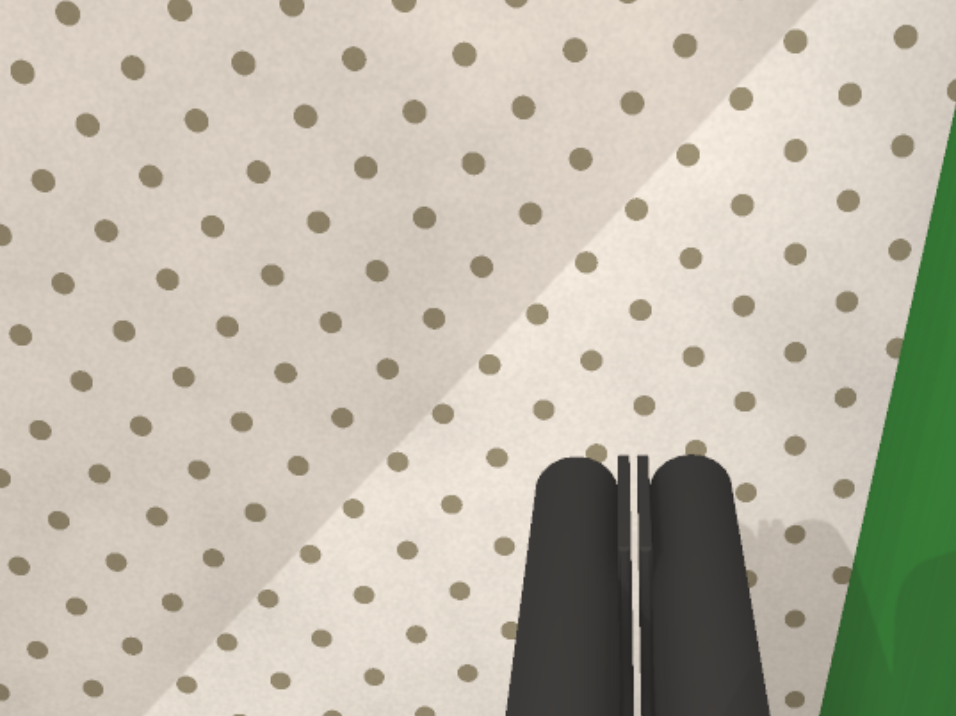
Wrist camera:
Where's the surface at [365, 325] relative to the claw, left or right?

left

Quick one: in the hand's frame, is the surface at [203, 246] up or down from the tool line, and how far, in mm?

20 up

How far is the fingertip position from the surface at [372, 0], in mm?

74

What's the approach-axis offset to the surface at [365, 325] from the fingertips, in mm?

42

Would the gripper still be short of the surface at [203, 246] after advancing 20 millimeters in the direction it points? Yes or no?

yes

